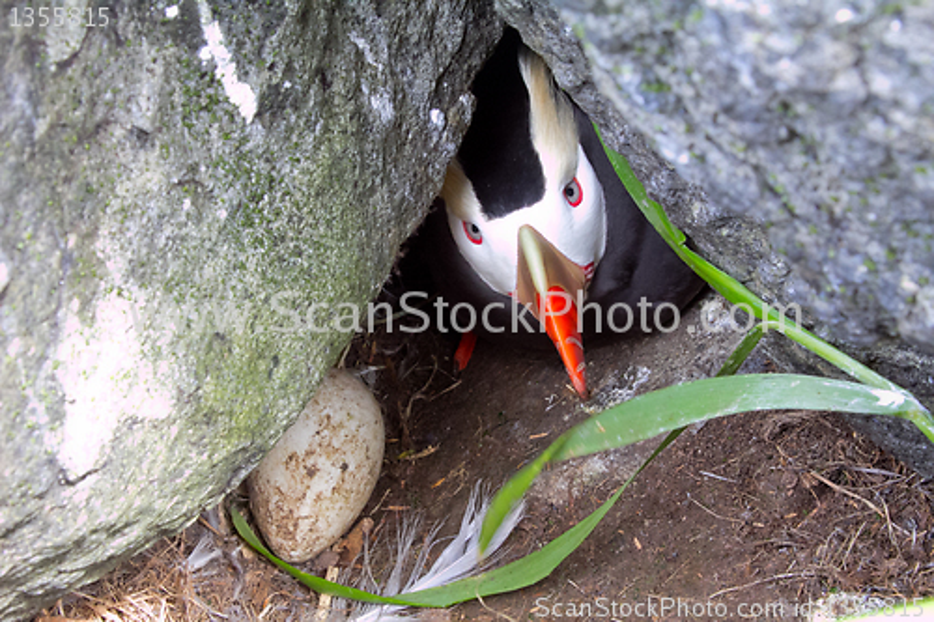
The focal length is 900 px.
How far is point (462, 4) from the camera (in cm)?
29.5
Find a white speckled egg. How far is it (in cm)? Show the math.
Pixel: (320, 469)
Endpoints: (279, 555), (361, 381)
Span in pixels = sqrt((361 - 279)^2 + (555 - 381)^2) = 192 px
Real span: about 7.8 cm
Depth = focal length * real span / span in pixels = 900 * 7.8 / 192 = 36.6 cm
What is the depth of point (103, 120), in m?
0.24
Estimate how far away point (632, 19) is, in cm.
21.6
